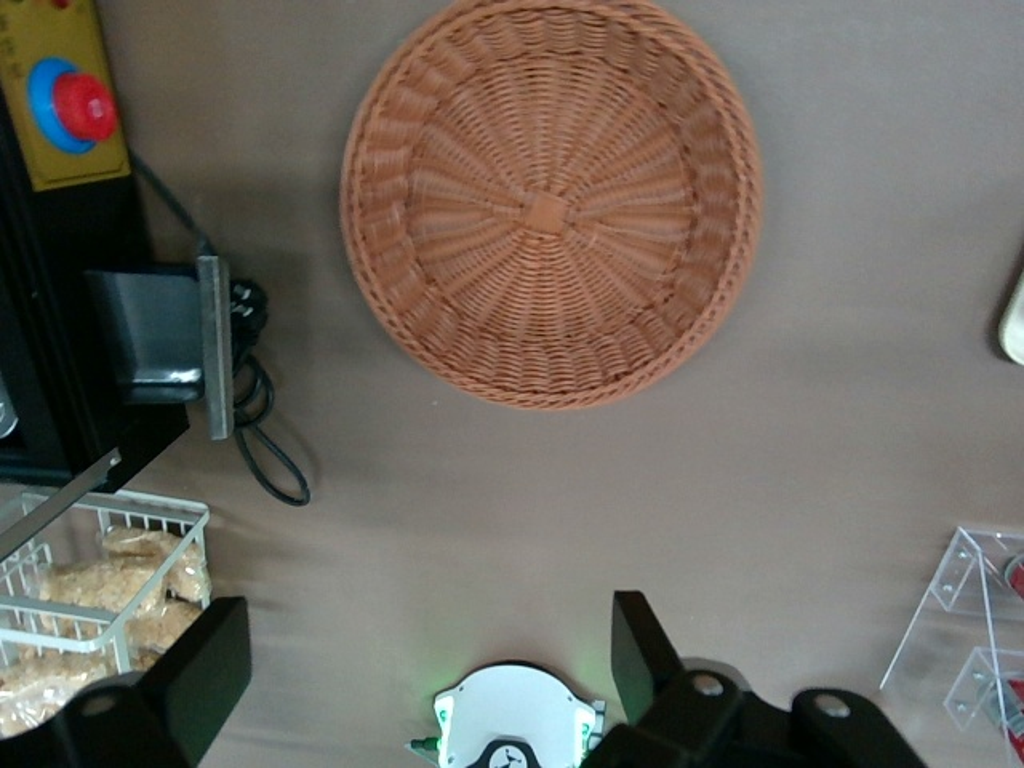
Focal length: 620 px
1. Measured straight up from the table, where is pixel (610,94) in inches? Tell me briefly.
Its height is 0.6 inches.
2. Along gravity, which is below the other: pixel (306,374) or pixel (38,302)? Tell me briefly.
Pixel (306,374) is lower.
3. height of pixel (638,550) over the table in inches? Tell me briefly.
It's 0.0 inches up.
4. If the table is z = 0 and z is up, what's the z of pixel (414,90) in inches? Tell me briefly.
Its height is 1.5 inches.
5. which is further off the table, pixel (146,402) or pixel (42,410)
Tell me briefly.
Pixel (42,410) is higher.
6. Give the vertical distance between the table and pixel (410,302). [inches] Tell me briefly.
It's 1.4 inches up.
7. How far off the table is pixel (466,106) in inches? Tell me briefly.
It's 0.6 inches up.
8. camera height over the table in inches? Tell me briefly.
It's 19.7 inches up.
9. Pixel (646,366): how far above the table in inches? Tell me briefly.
Its height is 2.1 inches.
